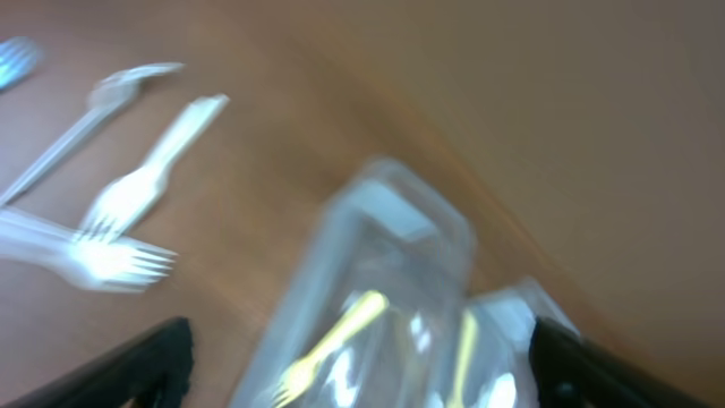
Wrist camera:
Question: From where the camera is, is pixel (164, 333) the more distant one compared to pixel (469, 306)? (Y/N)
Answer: N

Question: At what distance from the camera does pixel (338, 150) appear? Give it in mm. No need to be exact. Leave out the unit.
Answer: 470

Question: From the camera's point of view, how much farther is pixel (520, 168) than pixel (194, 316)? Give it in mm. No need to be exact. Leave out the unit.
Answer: 232

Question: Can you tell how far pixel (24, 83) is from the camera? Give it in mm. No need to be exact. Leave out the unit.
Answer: 302

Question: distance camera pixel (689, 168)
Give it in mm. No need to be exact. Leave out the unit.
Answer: 447

